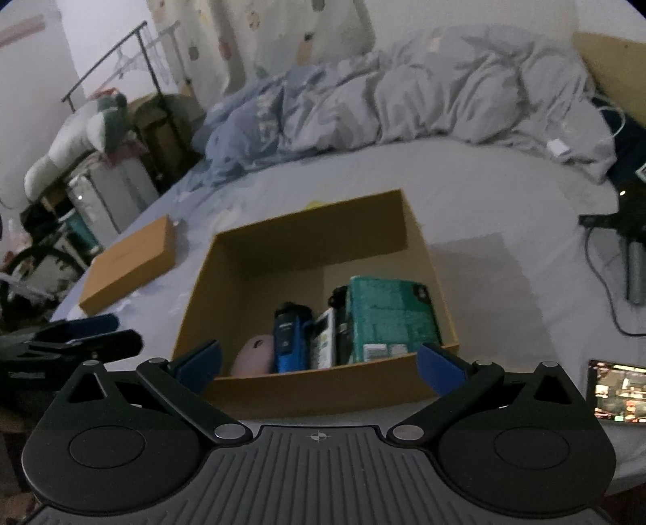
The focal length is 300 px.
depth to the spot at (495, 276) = 39 centimetres
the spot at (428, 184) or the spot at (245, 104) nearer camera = The spot at (428, 184)
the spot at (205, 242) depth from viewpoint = 71 centimetres
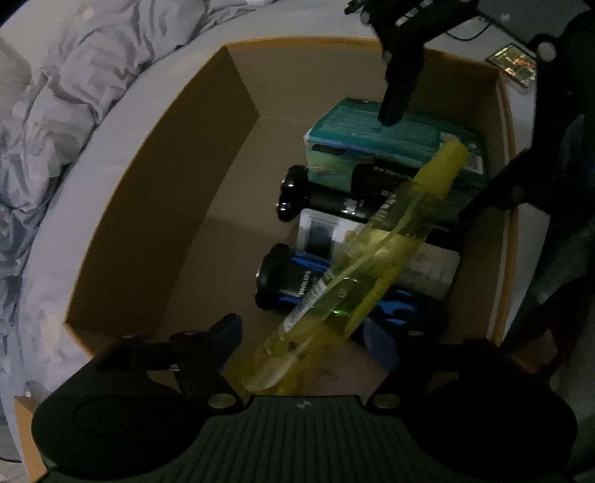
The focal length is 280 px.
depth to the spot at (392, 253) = 14 centimetres
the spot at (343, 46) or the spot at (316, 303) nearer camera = The spot at (316, 303)
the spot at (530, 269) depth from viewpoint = 18 centimetres
